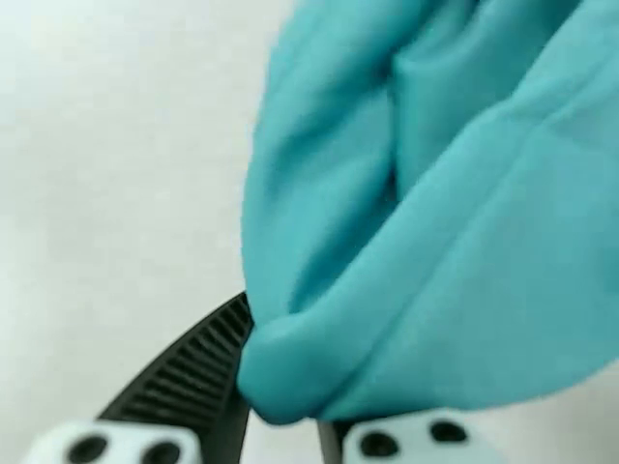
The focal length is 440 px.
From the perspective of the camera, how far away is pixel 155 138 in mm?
166

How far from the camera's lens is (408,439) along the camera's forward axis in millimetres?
72

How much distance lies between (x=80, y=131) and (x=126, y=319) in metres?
0.078

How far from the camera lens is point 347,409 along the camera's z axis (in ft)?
0.277

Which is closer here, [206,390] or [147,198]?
[206,390]

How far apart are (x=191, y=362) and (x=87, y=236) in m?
0.111

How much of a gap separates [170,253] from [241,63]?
79mm

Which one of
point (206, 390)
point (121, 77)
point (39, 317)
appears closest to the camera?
point (206, 390)

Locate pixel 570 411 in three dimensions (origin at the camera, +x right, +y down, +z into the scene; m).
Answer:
(0.102, 0.070, 0.171)

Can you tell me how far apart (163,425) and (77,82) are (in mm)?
139

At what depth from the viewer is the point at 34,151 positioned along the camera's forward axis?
0.572 ft

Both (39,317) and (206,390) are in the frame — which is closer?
(206,390)

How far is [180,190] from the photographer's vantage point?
6.70 inches

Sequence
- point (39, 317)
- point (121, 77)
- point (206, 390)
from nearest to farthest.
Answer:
point (206, 390)
point (121, 77)
point (39, 317)

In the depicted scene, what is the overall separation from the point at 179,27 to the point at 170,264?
8.9 centimetres

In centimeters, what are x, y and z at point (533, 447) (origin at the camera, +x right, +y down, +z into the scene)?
(9.0, 8.7, 17.6)

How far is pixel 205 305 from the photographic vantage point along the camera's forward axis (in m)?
0.180

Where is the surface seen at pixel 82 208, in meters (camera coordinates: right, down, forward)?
(-0.092, -0.010, 0.177)

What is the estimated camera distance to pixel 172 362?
0.094 metres

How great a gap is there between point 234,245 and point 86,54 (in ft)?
0.291

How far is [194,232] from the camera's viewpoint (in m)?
0.173

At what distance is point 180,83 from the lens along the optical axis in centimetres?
16.0
